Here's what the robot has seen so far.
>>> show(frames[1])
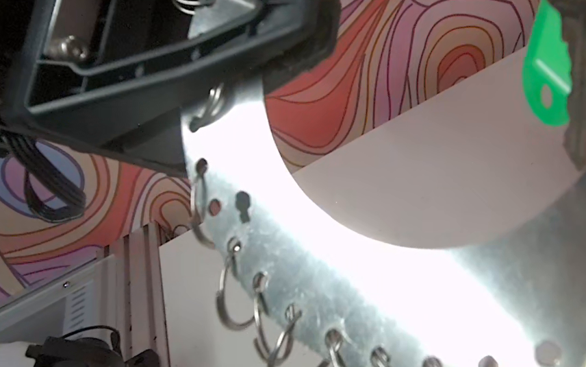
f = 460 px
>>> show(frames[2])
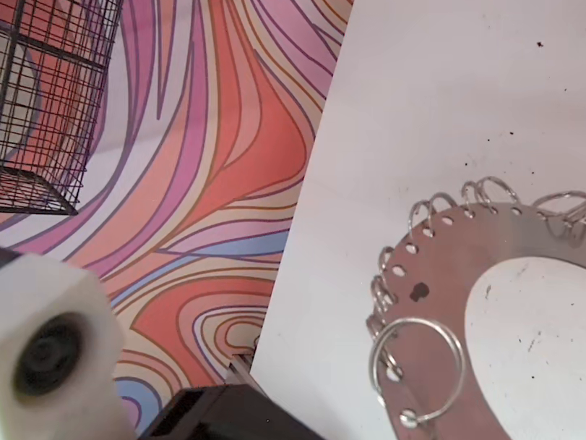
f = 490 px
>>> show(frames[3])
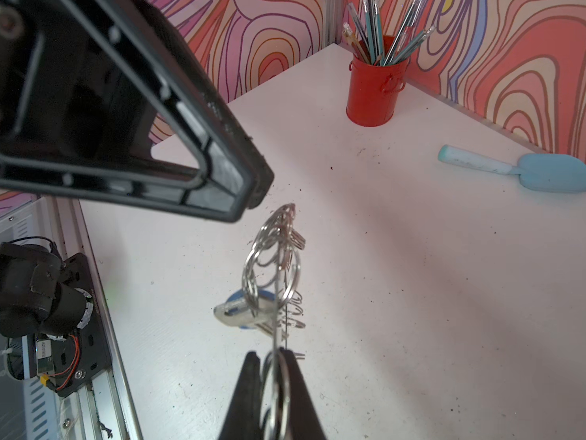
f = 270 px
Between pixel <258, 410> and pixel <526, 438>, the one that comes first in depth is pixel <258, 410>.
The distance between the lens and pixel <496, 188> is 0.46 meters.
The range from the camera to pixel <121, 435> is 0.30 meters.
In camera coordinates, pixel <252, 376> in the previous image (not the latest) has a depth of 0.67 meters.
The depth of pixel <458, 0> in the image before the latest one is 0.47 meters.
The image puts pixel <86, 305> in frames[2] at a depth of 0.14 meters.
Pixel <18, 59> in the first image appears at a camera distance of 0.14 meters.
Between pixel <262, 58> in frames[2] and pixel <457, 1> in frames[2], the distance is 0.27 meters.
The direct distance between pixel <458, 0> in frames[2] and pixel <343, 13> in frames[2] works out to 0.24 meters.
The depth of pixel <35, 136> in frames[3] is 0.06 meters.
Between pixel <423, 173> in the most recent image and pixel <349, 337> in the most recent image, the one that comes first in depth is pixel <349, 337> in the most recent image.
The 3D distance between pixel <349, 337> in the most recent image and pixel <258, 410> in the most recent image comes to 0.31 meters.
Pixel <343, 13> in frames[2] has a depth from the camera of 0.68 meters.
